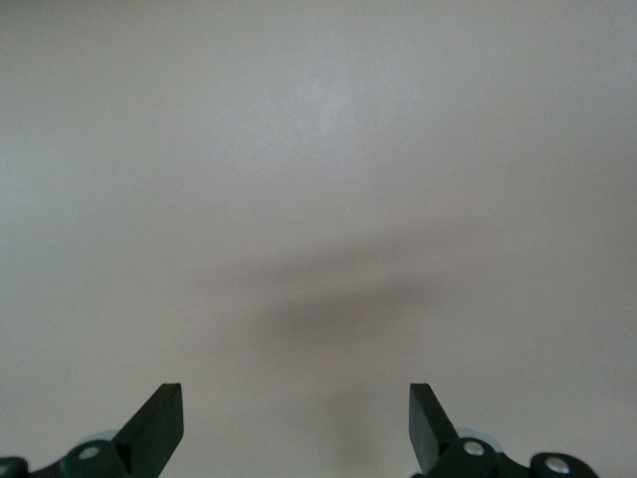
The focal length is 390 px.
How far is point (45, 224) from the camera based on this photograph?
56.2 cm

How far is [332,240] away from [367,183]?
0.307 feet

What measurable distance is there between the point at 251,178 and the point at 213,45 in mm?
180

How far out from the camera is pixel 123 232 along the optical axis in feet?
1.839

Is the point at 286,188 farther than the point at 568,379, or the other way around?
the point at 568,379

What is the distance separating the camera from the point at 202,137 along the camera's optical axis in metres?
0.530

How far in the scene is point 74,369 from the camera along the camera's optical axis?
60.8cm

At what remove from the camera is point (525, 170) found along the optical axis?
52.5cm

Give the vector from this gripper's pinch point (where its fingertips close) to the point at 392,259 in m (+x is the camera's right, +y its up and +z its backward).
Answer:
(0.112, 0.039, -0.391)

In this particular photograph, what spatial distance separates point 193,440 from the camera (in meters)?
0.626

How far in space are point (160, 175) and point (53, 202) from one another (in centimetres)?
16.7

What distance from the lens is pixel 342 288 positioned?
1.858 feet

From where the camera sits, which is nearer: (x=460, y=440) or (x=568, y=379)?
(x=460, y=440)

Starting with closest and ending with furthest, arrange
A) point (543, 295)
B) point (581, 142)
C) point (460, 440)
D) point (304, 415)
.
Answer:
point (460, 440), point (581, 142), point (543, 295), point (304, 415)

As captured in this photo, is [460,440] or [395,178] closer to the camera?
[460,440]

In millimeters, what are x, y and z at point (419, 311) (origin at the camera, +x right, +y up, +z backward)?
(145, -100, -570)

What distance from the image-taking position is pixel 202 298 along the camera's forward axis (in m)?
0.577

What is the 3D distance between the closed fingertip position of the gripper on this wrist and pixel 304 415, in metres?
0.494

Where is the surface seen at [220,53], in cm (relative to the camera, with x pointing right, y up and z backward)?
(-13.4, 25.1, -50.7)

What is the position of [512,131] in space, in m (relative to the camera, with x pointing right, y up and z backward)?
(0.256, 0.150, -0.515)

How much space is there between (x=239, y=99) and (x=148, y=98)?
12.5 cm

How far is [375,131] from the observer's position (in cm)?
52.1

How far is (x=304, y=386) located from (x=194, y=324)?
19.5cm

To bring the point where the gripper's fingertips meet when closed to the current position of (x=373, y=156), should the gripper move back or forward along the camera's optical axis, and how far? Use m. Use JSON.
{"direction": "forward", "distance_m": 0.364}

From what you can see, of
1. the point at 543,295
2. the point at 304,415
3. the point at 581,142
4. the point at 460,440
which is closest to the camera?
the point at 460,440

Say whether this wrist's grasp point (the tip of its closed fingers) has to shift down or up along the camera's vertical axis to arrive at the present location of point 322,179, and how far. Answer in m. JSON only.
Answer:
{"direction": "up", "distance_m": 0.150}

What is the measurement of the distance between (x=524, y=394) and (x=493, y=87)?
456 mm
